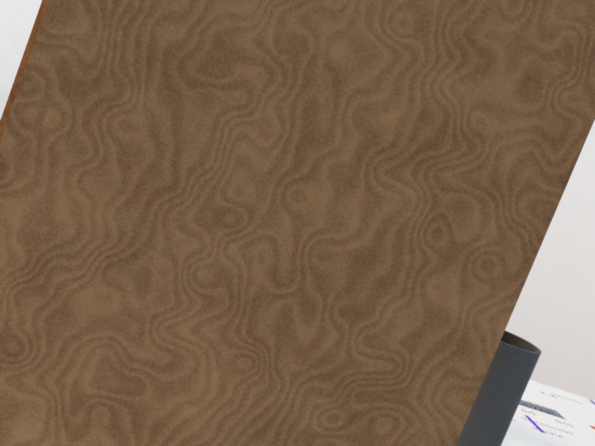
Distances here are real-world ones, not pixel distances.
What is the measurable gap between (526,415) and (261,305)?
32.46 inches

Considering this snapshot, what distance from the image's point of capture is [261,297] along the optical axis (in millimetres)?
576

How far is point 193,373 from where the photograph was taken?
580 mm

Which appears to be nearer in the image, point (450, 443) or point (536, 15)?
point (536, 15)

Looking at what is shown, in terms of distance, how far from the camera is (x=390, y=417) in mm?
597

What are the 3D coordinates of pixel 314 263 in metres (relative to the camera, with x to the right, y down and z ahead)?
(0.008, 0.020, 0.576)

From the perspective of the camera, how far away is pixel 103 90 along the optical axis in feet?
1.797

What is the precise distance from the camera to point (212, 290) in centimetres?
57.3

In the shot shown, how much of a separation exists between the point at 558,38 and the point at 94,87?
0.220m

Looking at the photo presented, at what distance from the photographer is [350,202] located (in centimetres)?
57.2

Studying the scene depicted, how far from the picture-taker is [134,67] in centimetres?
54.7

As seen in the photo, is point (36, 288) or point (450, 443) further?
point (450, 443)

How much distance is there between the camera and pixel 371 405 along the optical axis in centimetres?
59.4

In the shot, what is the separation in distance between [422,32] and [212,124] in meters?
0.108

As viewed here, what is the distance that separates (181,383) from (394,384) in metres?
0.106

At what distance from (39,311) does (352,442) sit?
168 mm

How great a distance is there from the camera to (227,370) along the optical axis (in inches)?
22.91

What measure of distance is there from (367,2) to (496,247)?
5.35 inches

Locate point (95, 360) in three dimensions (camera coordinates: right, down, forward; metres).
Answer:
(-0.097, 0.066, 0.573)

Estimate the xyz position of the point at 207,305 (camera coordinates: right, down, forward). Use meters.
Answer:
(-0.043, 0.040, 0.574)
